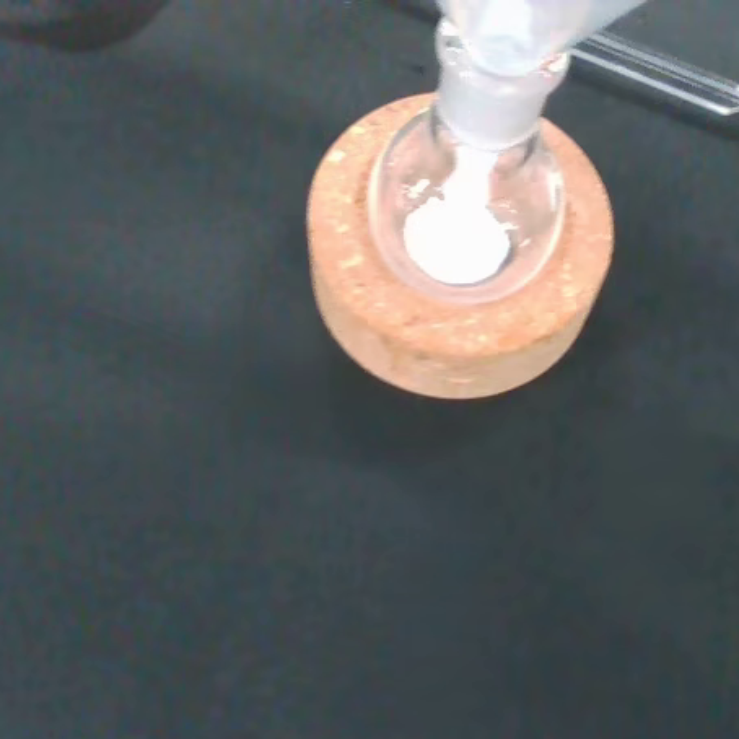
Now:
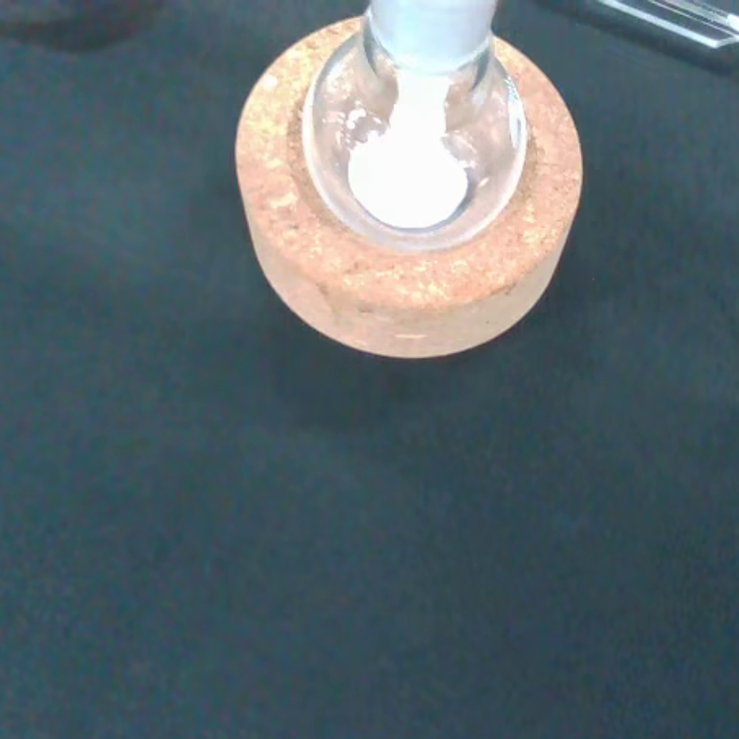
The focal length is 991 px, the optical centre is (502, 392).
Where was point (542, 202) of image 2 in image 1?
[578, 261]
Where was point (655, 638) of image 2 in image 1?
[678, 653]
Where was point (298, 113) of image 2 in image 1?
[364, 183]
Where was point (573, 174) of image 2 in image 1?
[605, 236]
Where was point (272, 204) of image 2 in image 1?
[341, 264]
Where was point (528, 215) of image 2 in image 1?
[565, 272]
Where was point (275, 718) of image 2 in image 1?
[342, 723]
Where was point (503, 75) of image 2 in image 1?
[545, 149]
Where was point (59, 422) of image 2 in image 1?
[145, 457]
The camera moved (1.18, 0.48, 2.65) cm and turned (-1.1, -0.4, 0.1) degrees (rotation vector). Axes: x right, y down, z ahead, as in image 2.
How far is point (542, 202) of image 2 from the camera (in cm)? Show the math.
Same point in image 1: (578, 261)
Lens distortion: small
With the camera's turn undone = (578, 261) rotated by (1.1, 0.4, -0.1) degrees = (585, 241)
Disparity in x = 585 − 542 = 43 px
Pixels from centre = 585 − 502 = 83 px
Depth = (focal length × move right − pixels from centre × move ahead) / disparity = (991 × 1.18 − 83 × 2.65) / 43 = (1169.38 − 219.95) / 43 = 949.43 / 43 = 22.1 cm
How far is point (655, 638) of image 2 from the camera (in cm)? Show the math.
Same point in image 1: (678, 653)
Lens distortion: small
With the camera's turn undone = (678, 653) rotated by (1.1, 0.4, -0.1) degrees = (685, 633)
Disparity in x = 685 − 655 = 30 px
Pixels from centre = 685 − 502 = 183 px
Depth = (focal length × move right − pixels from centre × move ahead) / disparity = (991 × 1.18 − 183 × 2.65) / 30 = (1169.38 − 484.95) / 30 = 684.43 / 30 = 22.8 cm
